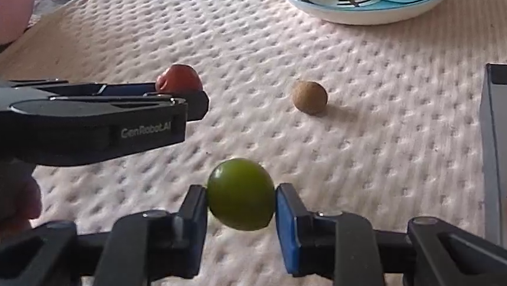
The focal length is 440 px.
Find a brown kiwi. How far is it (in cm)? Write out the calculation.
Position in the image: (309, 97)
Opposite edges: (290, 95), (327, 101)
Size in the image = sqrt((327 - 290)**2 + (101 - 95)**2) = 37 px
Actual size ~ 2.8 cm
Distance = focal length * actual size / size in the image = 440 * 2.8 / 37 = 33.3 cm
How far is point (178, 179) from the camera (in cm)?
29.6
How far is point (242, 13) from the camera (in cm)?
48.9
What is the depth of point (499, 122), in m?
0.26
